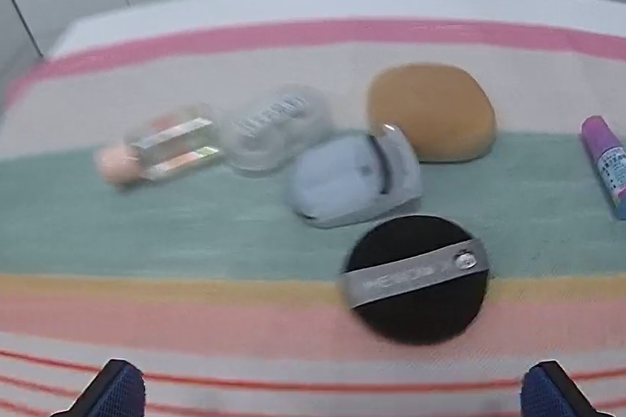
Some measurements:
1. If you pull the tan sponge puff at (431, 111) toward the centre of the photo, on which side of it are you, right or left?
left
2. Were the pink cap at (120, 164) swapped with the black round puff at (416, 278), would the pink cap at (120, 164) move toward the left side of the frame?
no
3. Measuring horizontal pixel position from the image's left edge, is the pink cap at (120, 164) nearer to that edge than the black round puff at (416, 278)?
yes
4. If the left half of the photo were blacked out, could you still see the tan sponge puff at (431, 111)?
yes
